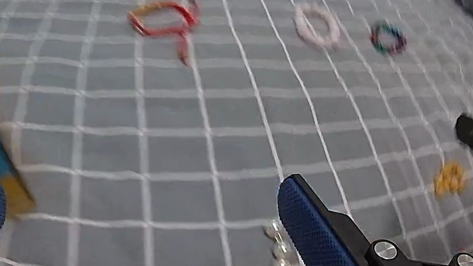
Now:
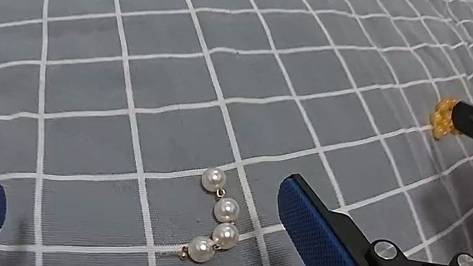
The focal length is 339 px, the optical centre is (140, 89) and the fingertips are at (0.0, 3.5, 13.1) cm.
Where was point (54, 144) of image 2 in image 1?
[157, 199]
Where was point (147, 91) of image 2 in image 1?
[225, 159]
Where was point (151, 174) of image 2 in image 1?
[229, 223]
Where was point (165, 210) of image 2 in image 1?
[239, 249]
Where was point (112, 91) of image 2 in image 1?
[198, 158]
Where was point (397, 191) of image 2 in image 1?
[401, 239]
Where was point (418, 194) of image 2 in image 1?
[418, 242]
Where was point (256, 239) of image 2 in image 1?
out of view
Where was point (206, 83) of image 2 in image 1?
[268, 153]
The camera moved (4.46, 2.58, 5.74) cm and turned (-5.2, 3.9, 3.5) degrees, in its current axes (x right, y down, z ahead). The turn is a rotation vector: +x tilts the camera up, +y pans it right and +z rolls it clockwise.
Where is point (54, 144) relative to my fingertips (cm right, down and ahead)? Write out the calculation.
In image 1: (157, 199)
Lens distortion: small
Corrected for the turn = (157, 199) rotated by (5.2, -3.9, -3.5) degrees = (139, 165)
Disparity in x = 139 − 54 = 85 px
Pixels from centre = 139 − 140 = -1 px
Depth = (focal length × move right − pixels from centre × move ahead) / disparity = (339 × 4.46 − (-1) × 5.74) / 85 = (1511.94 − (-5.74)) / 85 = 1517.68 / 85 = 17.9 cm
Right of the camera ≈ -4.7 cm
Down from the camera ≈ 3.0 cm
Offset = (right, down, depth) − fingertips = (-4.7, 3.0, 17.9) − (0.0, 3.5, 13.1) = (-4.7, -0.5, 4.8) cm
Between the fingers? no
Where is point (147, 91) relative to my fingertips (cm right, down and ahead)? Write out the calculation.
In image 1: (225, 159)
Lens distortion: too large to triangulate
Depth by eye ≈ 19.0 cm
Right of the camera = (x − centre x) × depth / focal length = (147 − 140) × 19.0 / 339 = 0.4 cm
Down from the camera = (y − centre y) × depth / focal length = (91 − 89) × 19.0 / 339 = 0.1 cm
Offset = (right, down, depth) − fingertips = (0.4, 0.1, 19.0) − (0.0, 3.5, 13.1) = (0.4, -3.4, 5.9) cm
Between the fingers? no
